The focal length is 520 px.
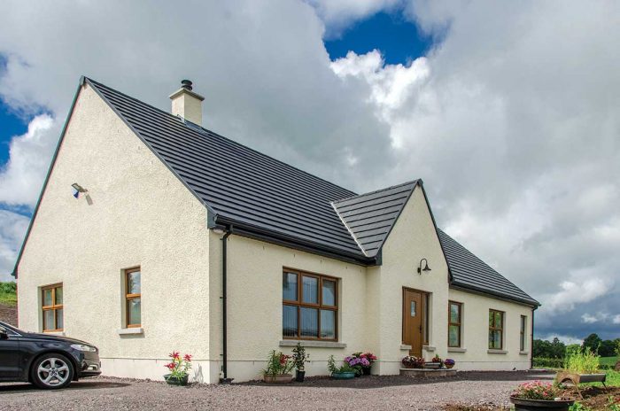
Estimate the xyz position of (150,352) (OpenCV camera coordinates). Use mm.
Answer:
(-3715, 3427, 12047)

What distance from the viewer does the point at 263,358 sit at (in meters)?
11.8

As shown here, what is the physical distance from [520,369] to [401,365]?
1138 cm

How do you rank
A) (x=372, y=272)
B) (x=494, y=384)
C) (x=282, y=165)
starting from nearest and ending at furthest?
1. (x=494, y=384)
2. (x=372, y=272)
3. (x=282, y=165)

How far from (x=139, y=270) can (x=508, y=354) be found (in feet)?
55.9

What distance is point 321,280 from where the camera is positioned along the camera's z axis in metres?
13.8

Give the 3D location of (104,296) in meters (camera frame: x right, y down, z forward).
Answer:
(-5.40, 2.38, 13.60)

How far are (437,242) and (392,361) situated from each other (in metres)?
4.86

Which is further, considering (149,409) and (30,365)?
(30,365)

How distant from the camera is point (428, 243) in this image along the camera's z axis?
17266 millimetres

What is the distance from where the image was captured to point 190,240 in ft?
37.7

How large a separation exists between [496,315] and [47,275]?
17856 millimetres

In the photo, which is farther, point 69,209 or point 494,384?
point 69,209

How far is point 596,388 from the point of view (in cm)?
1109

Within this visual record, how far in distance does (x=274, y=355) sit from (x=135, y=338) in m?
3.46

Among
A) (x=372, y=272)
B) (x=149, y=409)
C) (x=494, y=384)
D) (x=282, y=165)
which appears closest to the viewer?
(x=149, y=409)

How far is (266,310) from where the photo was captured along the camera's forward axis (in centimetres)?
1205

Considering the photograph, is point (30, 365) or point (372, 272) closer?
point (30, 365)

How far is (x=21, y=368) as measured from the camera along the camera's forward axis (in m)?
9.68

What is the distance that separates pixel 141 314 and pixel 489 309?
15.2 meters

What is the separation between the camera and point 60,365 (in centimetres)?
1010

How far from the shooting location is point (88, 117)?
612 inches

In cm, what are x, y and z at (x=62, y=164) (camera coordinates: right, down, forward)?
(-778, -129, 1630)
